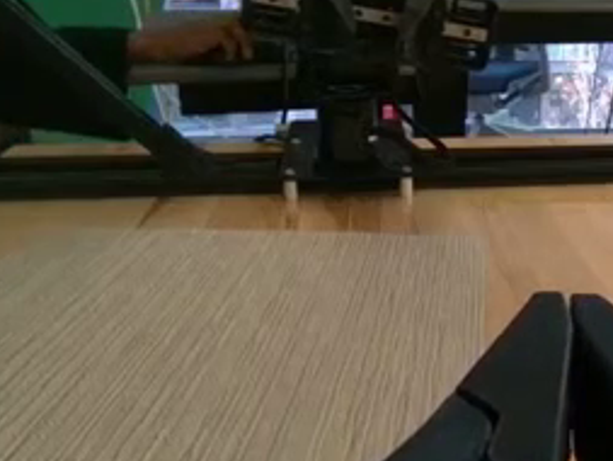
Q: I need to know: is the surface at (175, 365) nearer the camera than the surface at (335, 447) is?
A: nope
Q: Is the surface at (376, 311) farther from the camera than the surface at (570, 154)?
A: nope
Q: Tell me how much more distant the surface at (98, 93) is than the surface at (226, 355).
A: roughly 26.3 cm
